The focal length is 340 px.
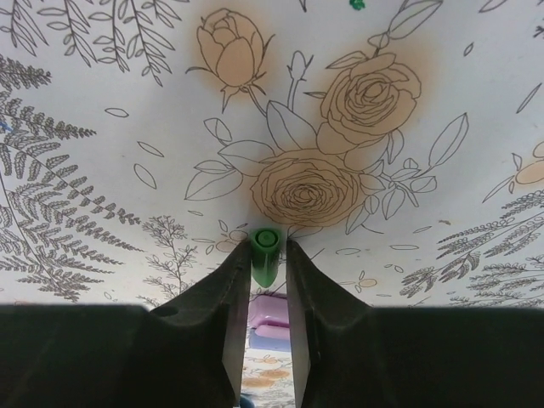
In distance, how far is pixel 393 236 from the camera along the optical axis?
0.14 meters

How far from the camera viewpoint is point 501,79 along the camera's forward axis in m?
0.09

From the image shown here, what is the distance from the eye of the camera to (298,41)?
0.08 m

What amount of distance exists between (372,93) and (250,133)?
0.04 meters

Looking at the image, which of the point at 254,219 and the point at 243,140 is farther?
the point at 254,219

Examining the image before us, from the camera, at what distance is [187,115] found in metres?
0.10

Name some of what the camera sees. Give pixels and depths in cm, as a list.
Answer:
- pink pen (270, 320): 17.7 cm
- green pen cap (264, 247): 13.9 cm

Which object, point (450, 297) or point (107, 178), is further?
point (450, 297)

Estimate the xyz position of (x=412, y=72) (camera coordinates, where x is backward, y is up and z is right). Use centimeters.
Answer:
(-8.6, 3.5, 3.6)

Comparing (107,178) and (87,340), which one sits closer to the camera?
(87,340)

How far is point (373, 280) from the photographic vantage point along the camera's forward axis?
6.70 inches

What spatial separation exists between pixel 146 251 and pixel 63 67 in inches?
3.47

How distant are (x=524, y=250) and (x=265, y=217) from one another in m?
0.12

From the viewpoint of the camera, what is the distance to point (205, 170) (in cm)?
11.4

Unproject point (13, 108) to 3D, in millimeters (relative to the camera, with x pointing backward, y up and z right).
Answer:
(-96, 29, -76)

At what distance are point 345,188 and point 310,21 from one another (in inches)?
2.30

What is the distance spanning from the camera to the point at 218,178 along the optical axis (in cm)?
11.6

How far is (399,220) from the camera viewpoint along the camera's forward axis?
5.24 inches
